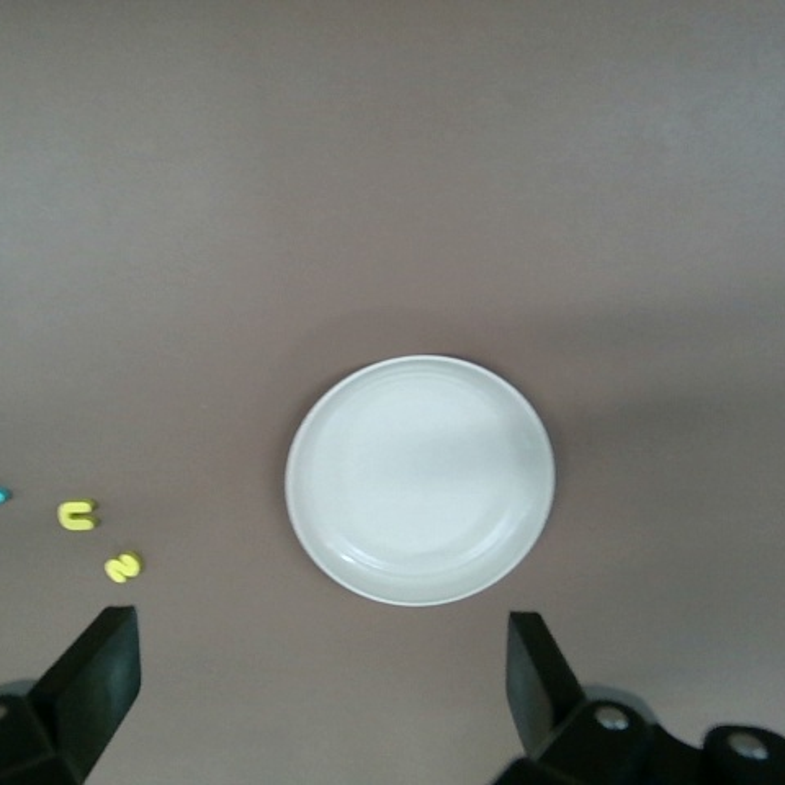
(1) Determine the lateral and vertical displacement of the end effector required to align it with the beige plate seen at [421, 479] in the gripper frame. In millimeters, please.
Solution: right 53 mm, down 43 mm
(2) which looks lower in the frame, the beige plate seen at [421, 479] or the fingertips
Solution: the fingertips
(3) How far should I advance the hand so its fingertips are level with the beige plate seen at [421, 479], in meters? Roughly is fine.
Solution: 0.32 m
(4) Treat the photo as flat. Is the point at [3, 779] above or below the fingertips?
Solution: below
